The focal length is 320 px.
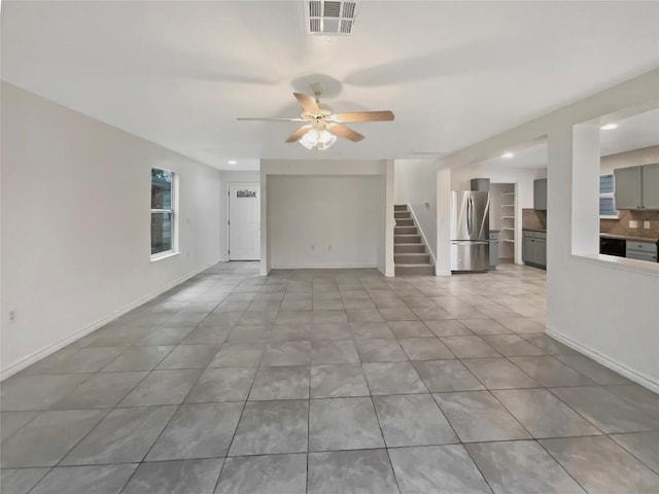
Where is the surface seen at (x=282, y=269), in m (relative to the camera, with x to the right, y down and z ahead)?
(-1.11, 0.52, 7.63)

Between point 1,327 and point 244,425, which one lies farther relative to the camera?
point 1,327

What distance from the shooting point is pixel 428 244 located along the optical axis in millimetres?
7258

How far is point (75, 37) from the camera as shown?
198 centimetres

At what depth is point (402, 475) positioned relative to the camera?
5.24 ft

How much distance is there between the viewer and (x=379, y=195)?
24.0 feet

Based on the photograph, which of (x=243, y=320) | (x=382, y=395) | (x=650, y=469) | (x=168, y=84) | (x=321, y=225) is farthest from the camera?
(x=321, y=225)

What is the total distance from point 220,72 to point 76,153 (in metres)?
2.00

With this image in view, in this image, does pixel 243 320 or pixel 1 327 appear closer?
pixel 1 327

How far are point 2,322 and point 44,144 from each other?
157 cm

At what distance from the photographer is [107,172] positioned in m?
3.84

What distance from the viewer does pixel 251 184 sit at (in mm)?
8555

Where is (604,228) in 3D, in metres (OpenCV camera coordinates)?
(5.34, -0.35, 6.24)

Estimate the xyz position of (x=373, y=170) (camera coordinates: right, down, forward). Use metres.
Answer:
(0.93, -1.62, 6.82)

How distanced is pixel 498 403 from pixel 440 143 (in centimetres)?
395

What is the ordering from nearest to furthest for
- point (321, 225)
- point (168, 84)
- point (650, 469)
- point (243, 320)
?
point (650, 469)
point (168, 84)
point (243, 320)
point (321, 225)

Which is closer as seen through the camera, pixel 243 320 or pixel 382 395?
pixel 382 395

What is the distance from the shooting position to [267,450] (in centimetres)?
178

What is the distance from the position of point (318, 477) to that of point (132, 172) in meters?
4.38

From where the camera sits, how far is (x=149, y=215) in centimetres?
485

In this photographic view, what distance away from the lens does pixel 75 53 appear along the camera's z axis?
85.3 inches

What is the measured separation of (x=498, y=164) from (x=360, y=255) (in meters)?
3.80

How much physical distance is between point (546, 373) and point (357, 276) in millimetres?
4290
